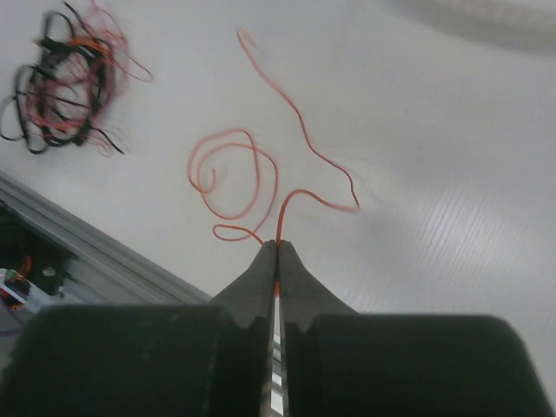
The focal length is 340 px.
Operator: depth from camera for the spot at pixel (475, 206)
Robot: I'd estimate 29.3 centimeters.
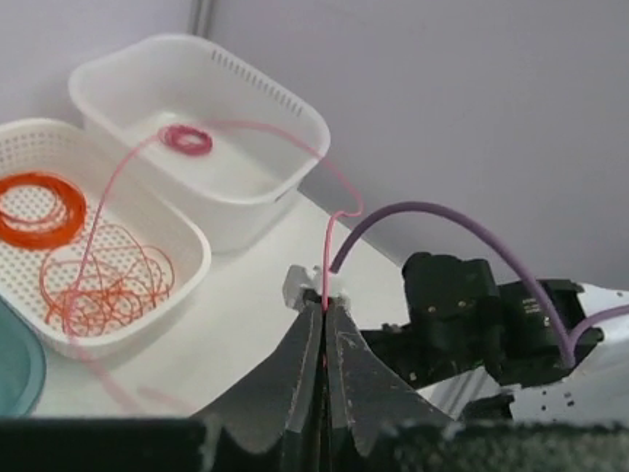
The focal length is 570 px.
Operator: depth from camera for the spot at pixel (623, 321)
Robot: I'd estimate 43.7 centimeters.
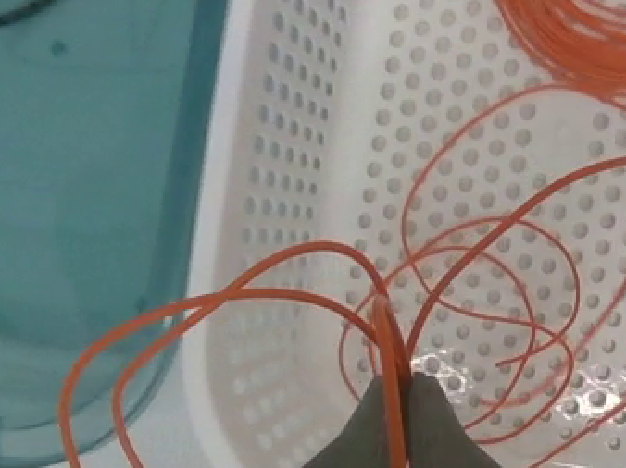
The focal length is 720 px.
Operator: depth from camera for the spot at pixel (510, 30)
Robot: I'd estimate 32.3 centimeters.
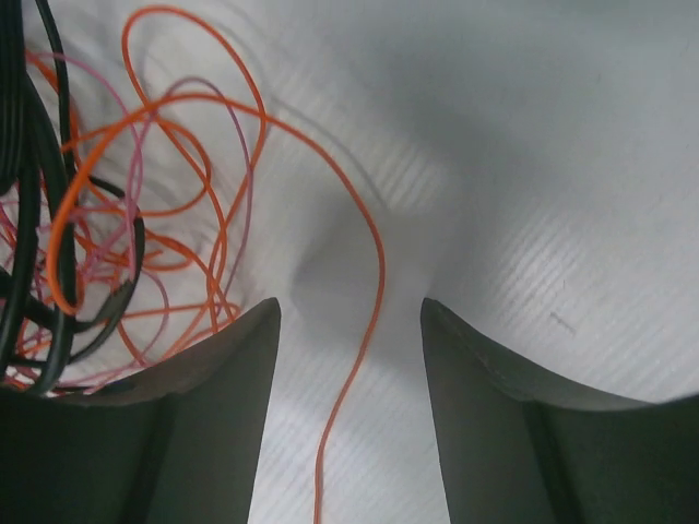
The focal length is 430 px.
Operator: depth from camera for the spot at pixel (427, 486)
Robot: I'd estimate 16.8 centimeters.
